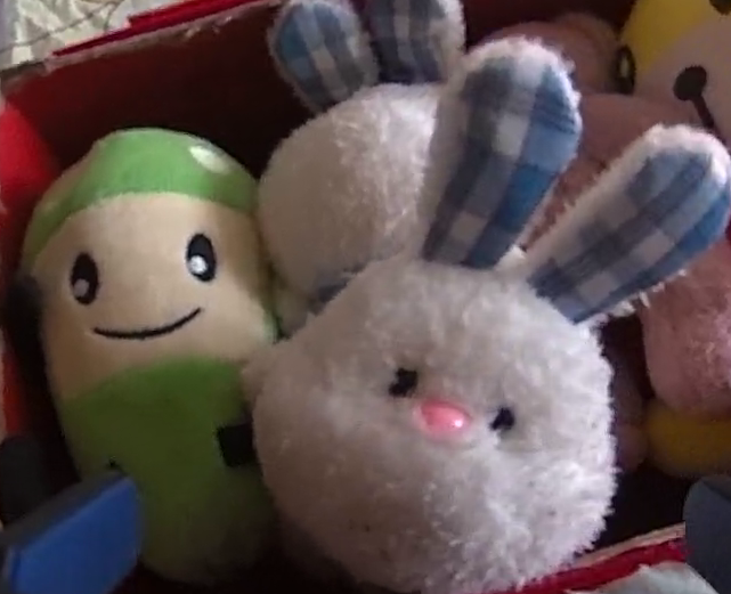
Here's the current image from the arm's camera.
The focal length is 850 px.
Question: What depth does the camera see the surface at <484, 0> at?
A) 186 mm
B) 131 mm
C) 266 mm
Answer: C

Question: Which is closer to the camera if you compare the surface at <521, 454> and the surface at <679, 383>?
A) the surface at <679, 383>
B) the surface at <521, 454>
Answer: B

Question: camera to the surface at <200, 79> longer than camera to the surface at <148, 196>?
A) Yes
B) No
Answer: A

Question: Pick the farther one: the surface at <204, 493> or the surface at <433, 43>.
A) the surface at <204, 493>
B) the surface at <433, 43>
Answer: B

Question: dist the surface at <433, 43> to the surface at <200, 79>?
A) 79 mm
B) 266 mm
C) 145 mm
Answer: A

